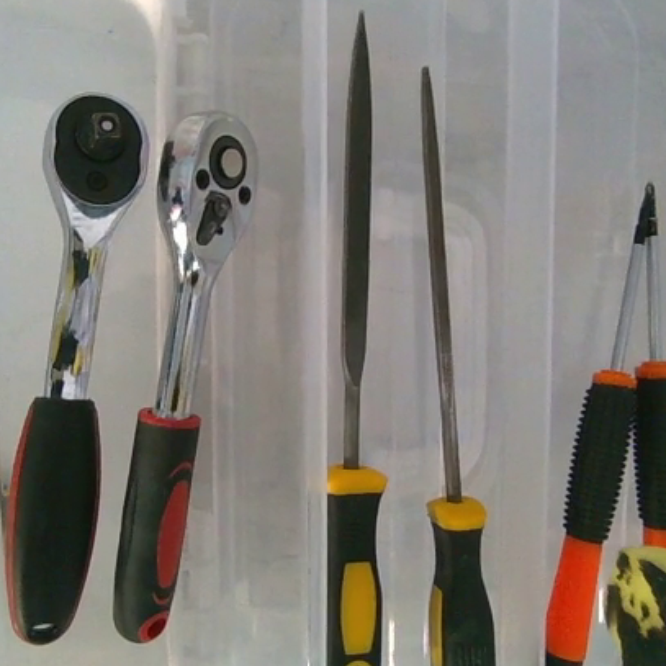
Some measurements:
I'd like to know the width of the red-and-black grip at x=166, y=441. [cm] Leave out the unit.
1.8
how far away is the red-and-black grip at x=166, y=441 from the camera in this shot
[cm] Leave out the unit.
17.7
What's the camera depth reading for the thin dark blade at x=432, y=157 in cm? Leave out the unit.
16.5
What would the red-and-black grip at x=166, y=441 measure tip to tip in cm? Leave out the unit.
6.6
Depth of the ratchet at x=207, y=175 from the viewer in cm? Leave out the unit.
17.1
